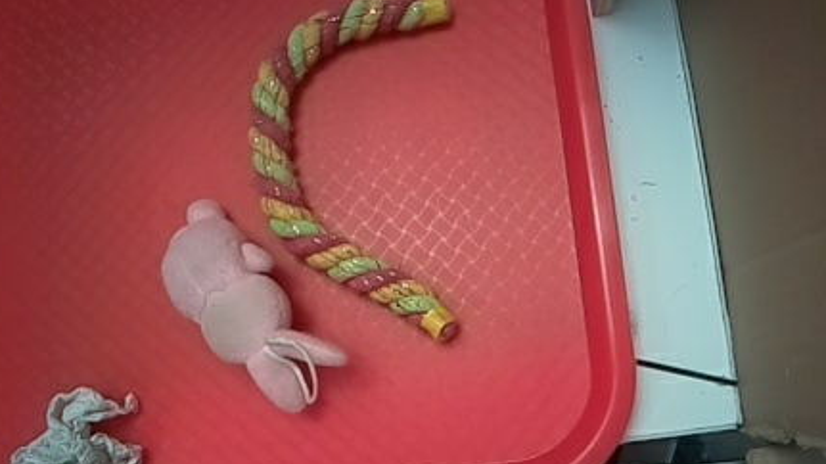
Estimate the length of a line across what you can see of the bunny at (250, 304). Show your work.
Physical span ≈ 3.8 cm
Edges: (206, 342), (277, 282)
Apparent span = √((277 - 206)² + (342 - 282)²) = 93 px
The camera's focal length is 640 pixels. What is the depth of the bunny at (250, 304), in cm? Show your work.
Depth = focal length × physical span / apparent span = 640 × 3.8 / 93 = 26.2 cm
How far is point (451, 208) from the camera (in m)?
0.29
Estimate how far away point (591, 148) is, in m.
0.28
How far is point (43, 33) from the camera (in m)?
0.31
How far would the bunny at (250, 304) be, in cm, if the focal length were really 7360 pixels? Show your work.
Depth = focal length × physical span / apparent span = 7360 × 3.8 / 93 = 300.7 cm
